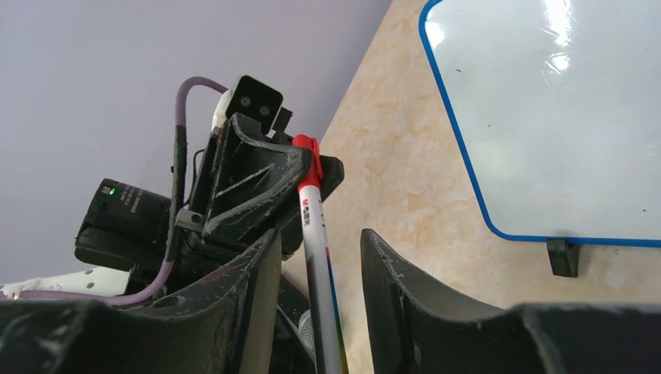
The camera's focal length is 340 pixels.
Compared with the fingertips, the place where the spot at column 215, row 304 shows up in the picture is lower.
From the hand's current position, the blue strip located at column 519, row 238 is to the right.
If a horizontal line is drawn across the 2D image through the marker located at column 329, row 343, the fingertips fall above it.
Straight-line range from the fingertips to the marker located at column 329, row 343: 1.9 inches.
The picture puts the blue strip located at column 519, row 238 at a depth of 11.3 inches.
